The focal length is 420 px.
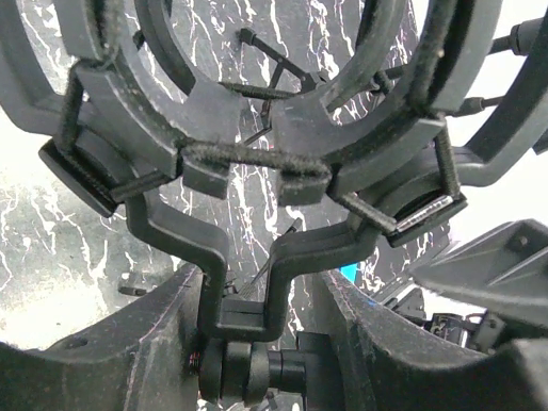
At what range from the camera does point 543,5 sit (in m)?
0.637

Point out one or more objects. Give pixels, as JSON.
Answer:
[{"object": "black ring-shaped shock mount", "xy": [254, 160]}]

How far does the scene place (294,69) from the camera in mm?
506

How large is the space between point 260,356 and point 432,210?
0.179 feet

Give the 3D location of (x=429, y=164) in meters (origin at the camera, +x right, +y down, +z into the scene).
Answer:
(0.027, -0.007, 0.074)

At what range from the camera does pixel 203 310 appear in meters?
0.093

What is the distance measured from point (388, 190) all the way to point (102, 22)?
5.5cm

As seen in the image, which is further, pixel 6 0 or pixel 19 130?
pixel 19 130

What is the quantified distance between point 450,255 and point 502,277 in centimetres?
2.5

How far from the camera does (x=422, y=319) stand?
27.48 inches

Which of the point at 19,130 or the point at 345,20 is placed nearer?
the point at 19,130

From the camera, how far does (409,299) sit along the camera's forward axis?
2.344 feet

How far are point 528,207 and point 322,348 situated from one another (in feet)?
2.650

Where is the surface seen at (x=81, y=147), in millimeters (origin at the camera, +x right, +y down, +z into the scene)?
(-35, -11, 76)

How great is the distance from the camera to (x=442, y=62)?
0.208ft

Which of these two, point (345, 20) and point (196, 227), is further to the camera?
point (345, 20)

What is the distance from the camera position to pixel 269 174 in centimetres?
51.2

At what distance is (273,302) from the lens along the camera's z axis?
99mm
